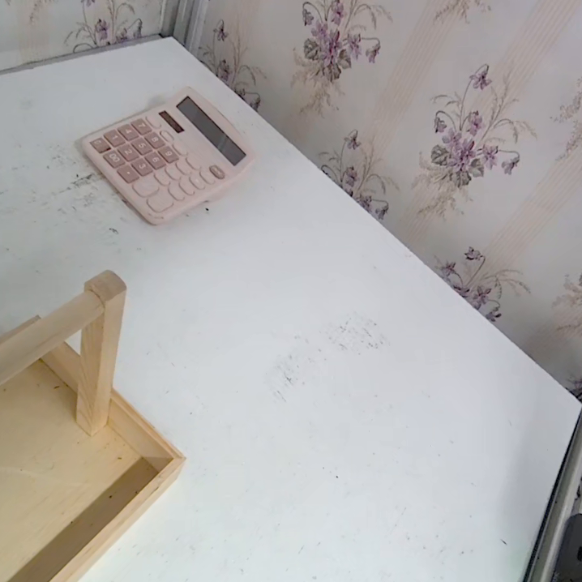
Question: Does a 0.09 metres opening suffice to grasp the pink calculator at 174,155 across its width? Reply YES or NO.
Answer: NO

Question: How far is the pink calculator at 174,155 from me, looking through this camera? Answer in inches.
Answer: 23 inches

